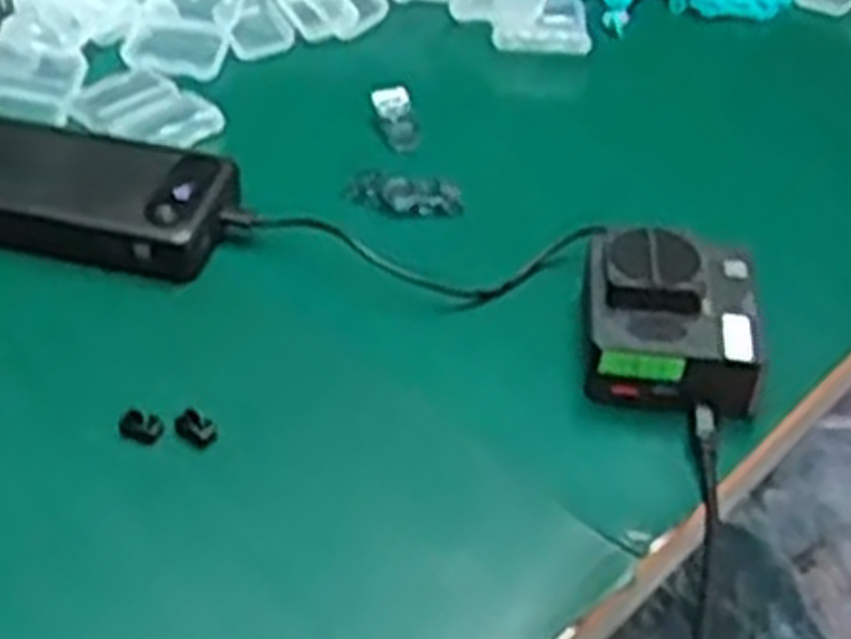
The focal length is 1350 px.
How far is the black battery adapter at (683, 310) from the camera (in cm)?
57.4
